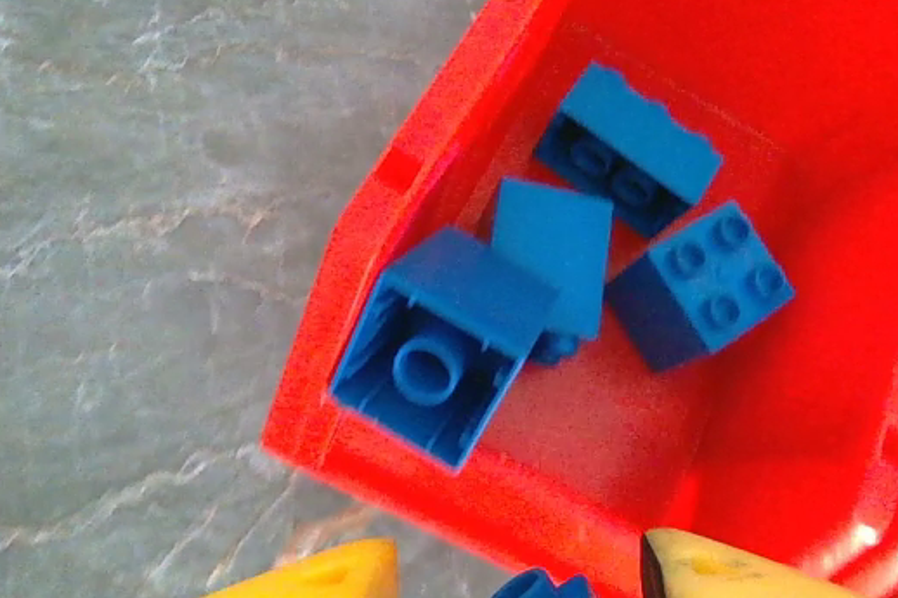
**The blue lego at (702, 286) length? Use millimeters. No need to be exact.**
~47 millimetres

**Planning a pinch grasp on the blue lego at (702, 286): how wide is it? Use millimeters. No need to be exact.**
~32 millimetres

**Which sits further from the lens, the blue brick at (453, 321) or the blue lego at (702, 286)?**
the blue lego

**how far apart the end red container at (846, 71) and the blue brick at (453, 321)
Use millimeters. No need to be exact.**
~147 millimetres

